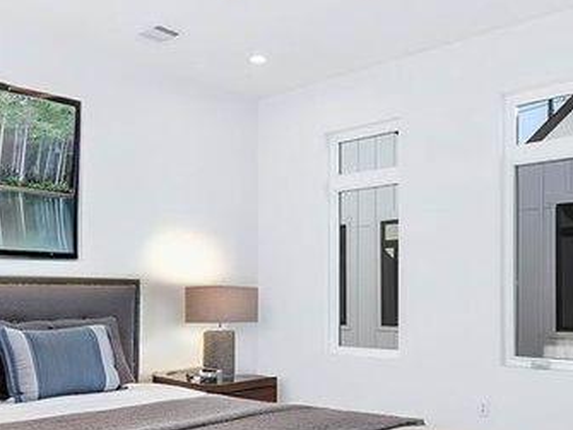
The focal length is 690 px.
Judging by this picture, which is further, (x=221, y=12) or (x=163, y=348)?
(x=163, y=348)

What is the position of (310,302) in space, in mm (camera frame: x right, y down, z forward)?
(199, 729, 5559)

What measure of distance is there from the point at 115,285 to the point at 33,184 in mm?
827

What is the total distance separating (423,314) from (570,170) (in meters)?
1.37

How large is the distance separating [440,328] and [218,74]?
8.32 ft

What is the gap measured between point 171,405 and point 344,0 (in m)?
2.50

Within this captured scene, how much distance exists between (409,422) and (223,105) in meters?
3.60

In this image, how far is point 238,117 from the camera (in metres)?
6.00

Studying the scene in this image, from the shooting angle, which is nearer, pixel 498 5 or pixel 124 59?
pixel 498 5

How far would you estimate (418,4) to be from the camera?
4268mm

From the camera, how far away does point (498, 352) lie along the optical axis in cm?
443

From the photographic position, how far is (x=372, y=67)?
537 centimetres

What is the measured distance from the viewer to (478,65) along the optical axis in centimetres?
476

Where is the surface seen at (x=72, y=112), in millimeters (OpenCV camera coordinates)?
(-1392, -640, 4684)

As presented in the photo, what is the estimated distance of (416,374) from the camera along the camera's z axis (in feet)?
15.9

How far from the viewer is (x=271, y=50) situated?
4.99 m

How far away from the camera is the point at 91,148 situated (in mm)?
4813

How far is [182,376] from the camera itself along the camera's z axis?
4887 mm

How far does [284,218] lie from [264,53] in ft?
4.55

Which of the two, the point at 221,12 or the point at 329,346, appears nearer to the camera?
the point at 221,12

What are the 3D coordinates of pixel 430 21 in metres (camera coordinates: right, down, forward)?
(0.91, -1.18, 4.53)
